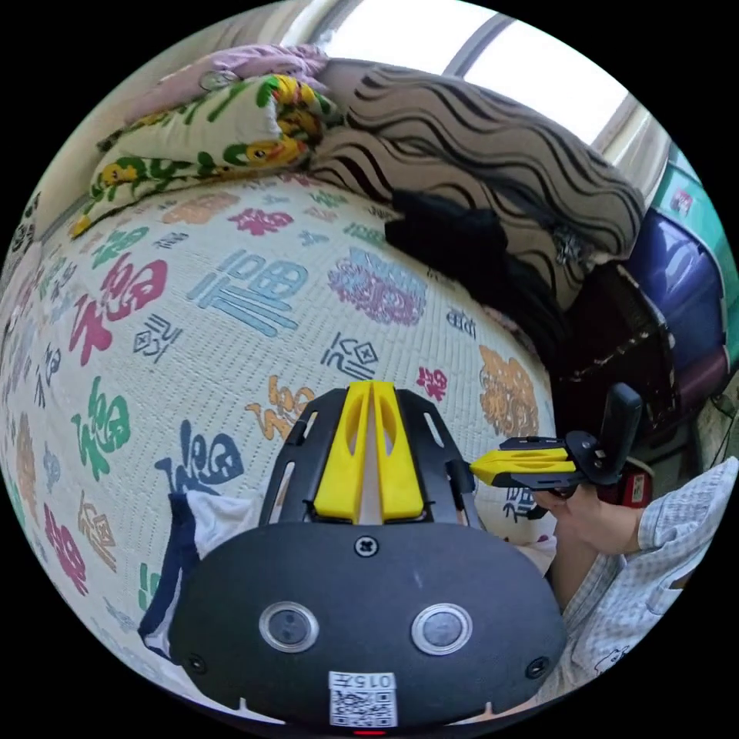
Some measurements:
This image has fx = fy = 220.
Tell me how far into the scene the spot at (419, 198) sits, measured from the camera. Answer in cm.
32.1 cm
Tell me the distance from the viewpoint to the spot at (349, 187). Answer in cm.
47.8 cm
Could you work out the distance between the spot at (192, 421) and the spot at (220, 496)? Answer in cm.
7.2 cm
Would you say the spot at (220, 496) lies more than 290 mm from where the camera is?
no
